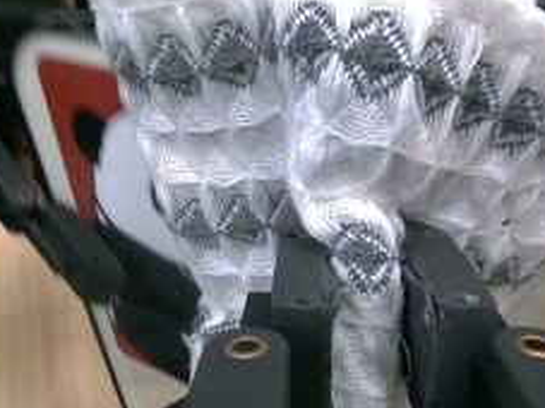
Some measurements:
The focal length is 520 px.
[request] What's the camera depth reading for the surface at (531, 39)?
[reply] 7.1 centimeters
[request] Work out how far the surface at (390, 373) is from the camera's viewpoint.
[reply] 8.1 centimeters
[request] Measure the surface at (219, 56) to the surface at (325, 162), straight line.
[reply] 2.3 centimeters
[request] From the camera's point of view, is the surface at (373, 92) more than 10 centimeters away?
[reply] no
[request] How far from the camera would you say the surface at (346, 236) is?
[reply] 8.2 centimeters
